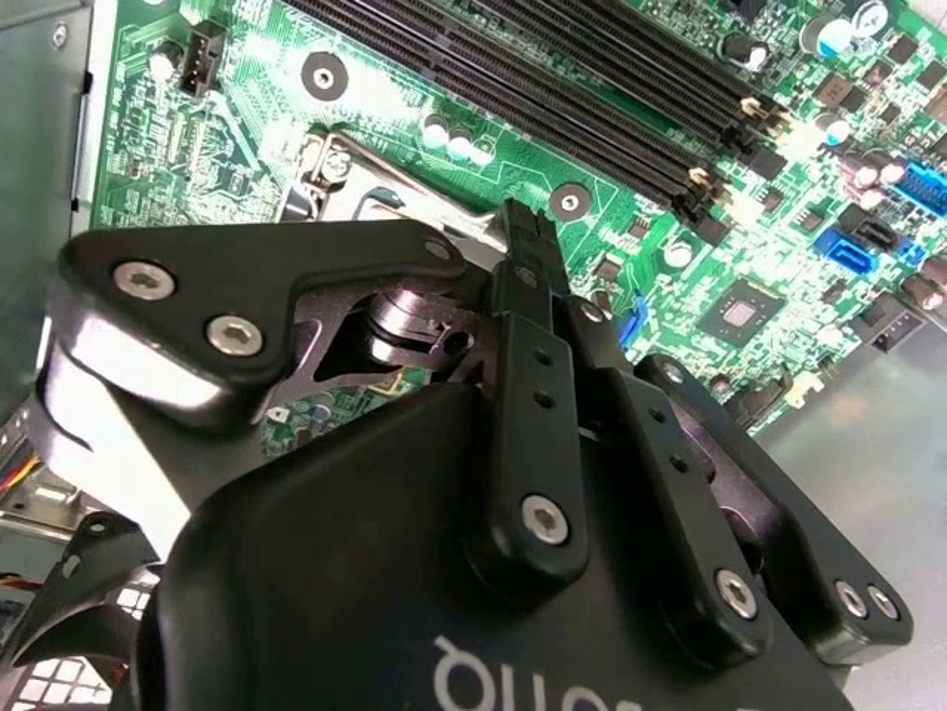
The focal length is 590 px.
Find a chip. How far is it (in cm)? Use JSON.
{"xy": [745, 310], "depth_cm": 19.4}
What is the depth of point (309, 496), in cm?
6.5
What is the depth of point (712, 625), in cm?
6.9
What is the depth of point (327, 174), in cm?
16.4
